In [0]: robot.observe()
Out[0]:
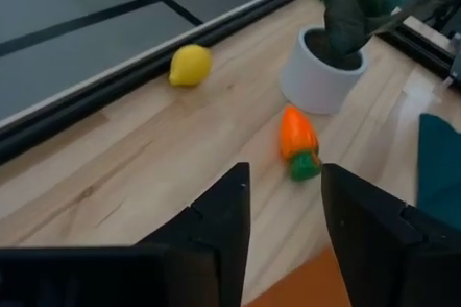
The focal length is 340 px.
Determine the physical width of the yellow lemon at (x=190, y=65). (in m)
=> 0.045
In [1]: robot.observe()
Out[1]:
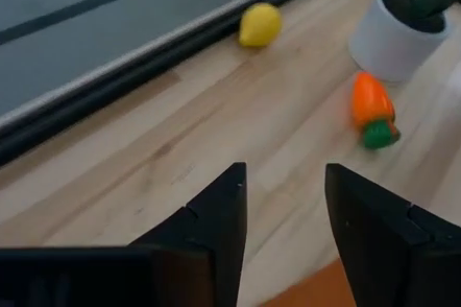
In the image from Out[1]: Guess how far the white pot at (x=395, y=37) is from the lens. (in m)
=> 0.367
